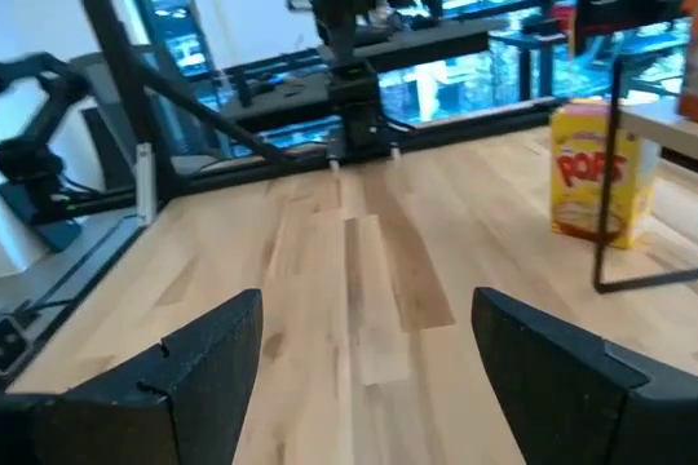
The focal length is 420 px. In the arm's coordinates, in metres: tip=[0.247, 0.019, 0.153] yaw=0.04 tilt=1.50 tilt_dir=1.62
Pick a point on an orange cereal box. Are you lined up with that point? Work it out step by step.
Orange cereal box: pixel (578, 120)
Going straight down, the gripper lands: below the picture
Error right in the picture ≈ 0.199 m
Error up in the picture ≈ 0.279 m
Picture right, in the arm's axes = (cos(yaw), sin(yaw)) = (cos(0.04), sin(0.04)) = (0.999, 0.040)
Picture up, in the arm's axes = (-sin(yaw), cos(yaw)) = (-0.040, 0.999)
Move = error right · picture right + error up · picture up = 0.199 · (0.999, 0.040) + 0.279 · (-0.040, 0.999) = (0.188, 0.287) m
Target = tip + move = (0.247, 0.019) + (0.188, 0.287) = (0.435, 0.306) m
Length of the move = √(0.188² + 0.287²) = 0.343 m
Lined up (within 0.02 m)? 0.343 ≥ 0.02, so no
